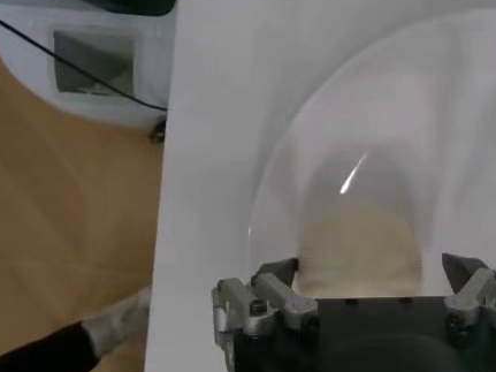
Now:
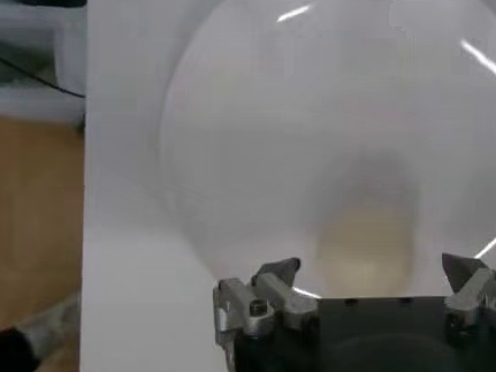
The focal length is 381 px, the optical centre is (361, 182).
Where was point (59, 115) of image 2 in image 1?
[133, 121]
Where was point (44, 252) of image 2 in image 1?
[110, 250]
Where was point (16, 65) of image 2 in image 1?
[99, 70]
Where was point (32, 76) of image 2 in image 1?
[108, 86]
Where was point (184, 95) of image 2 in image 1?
[278, 184]
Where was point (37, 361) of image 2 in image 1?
[97, 359]
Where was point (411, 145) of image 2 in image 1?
out of view
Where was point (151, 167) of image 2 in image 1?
[230, 260]
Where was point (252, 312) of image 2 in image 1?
on the gripper
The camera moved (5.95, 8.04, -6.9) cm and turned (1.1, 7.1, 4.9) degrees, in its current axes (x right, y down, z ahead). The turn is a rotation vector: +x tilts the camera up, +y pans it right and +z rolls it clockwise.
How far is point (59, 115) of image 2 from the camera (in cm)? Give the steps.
Match in image 1: (133, 121)
Lens distortion: too large to triangulate
Estimated depth ~ 85.7 cm
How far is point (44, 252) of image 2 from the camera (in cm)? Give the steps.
Match in image 1: (110, 250)
Lens distortion: too large to triangulate
Estimated depth ~ 100.9 cm
